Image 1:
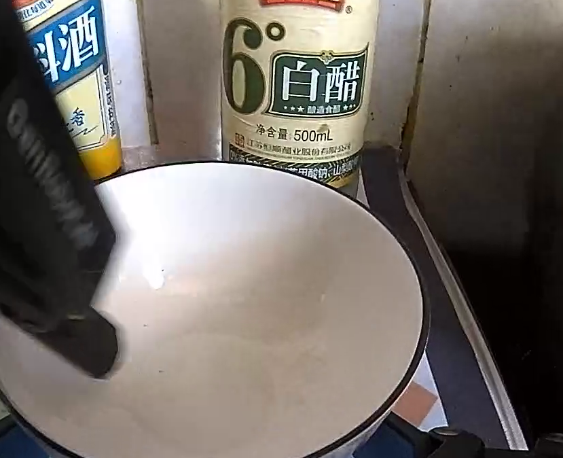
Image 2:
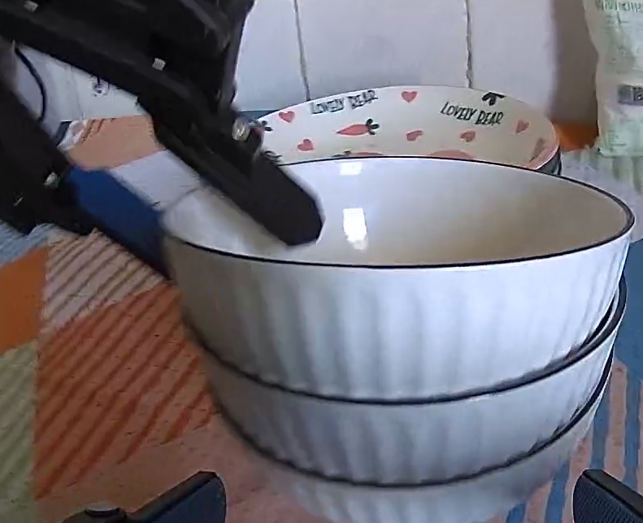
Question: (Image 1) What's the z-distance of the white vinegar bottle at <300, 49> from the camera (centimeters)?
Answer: About 18.3 cm from the camera.

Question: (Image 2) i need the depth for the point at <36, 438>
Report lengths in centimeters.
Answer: It's about 24.3 cm away.

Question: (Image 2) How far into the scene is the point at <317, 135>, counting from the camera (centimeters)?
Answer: 41.0 cm from the camera.

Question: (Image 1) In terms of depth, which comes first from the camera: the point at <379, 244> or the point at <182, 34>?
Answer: Going with the point at <379, 244>.

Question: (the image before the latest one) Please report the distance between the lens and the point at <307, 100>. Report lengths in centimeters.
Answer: That's 19.5 cm.

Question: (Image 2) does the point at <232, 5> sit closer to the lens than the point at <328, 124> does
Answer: Yep.

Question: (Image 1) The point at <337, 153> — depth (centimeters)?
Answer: 21.1 cm from the camera.

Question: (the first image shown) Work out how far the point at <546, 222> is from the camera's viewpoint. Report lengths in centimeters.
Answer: Around 21.4 cm.

